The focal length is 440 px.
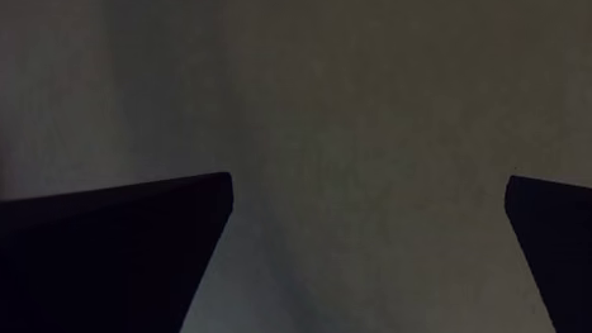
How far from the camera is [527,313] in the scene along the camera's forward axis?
28.3cm

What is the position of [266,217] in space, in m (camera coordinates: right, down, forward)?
(-0.021, 0.036, 0.309)

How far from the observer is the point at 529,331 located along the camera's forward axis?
28.3 centimetres

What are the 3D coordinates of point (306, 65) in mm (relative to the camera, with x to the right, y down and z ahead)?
(7, -71, 301)

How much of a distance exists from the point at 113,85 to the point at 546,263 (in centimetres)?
32.3

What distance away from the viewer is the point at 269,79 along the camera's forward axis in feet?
1.001

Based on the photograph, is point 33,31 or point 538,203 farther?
point 33,31

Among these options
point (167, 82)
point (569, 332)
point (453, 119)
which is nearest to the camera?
point (569, 332)

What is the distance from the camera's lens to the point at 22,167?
1.118ft

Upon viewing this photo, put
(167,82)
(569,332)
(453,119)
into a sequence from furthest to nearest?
(167,82) → (453,119) → (569,332)

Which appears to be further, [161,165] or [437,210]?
[161,165]

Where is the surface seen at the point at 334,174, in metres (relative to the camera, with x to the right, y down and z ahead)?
(0.026, 0.005, 0.301)

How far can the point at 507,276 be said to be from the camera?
285 mm

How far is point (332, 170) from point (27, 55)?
293 mm

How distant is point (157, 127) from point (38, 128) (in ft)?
0.410

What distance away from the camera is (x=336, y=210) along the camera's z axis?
30.1 centimetres

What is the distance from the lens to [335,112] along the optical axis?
0.981 ft

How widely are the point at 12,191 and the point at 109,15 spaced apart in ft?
0.615

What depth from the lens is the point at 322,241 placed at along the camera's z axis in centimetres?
30.3

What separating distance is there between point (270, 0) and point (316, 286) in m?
0.210

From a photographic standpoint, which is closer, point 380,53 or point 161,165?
point 380,53

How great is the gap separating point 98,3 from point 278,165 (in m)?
0.205

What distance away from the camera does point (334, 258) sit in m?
0.303
